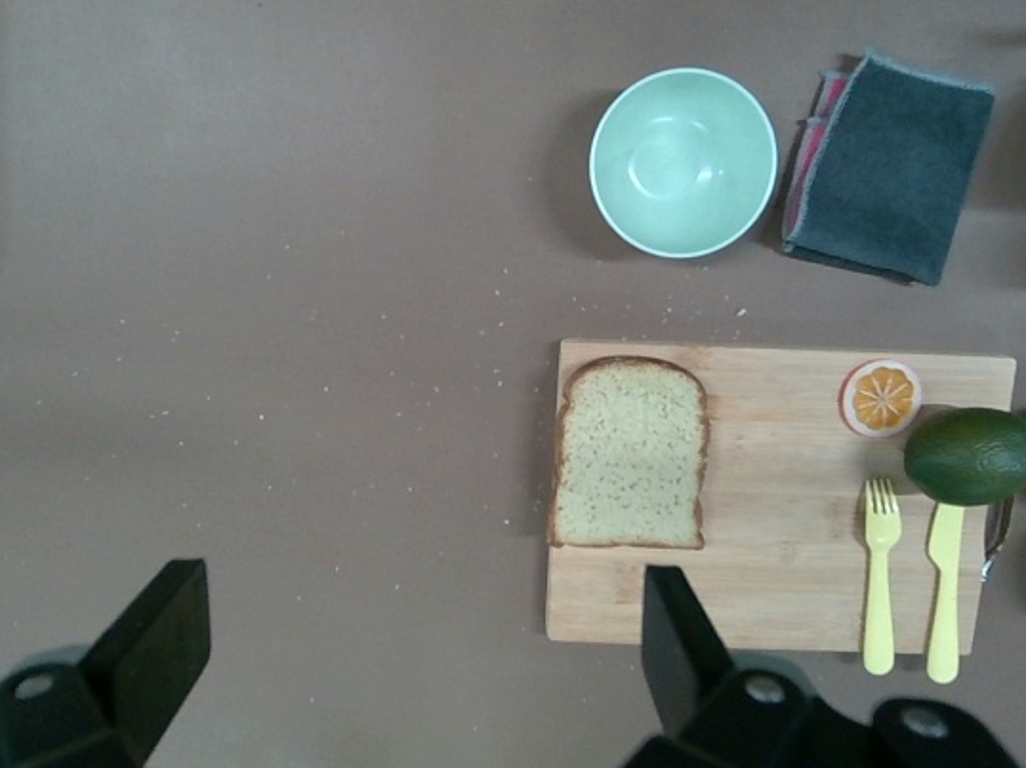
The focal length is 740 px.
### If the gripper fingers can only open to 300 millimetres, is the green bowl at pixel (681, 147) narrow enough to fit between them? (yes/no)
Yes

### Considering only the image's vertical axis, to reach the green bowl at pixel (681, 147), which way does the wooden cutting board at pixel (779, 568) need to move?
Up

